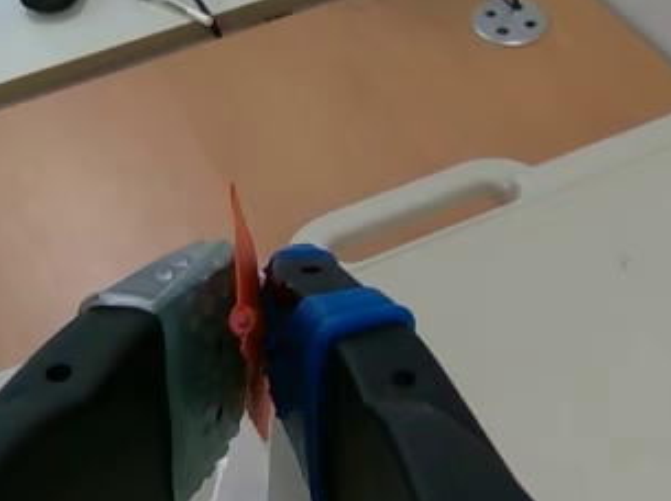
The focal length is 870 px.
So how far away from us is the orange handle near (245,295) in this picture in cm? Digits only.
12.5
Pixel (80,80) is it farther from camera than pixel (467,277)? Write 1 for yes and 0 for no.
1
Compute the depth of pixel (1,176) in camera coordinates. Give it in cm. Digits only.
76.4
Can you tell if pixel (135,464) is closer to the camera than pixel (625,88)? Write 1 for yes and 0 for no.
1
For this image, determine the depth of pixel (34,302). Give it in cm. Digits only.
68.2
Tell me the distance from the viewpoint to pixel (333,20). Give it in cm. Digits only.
87.4
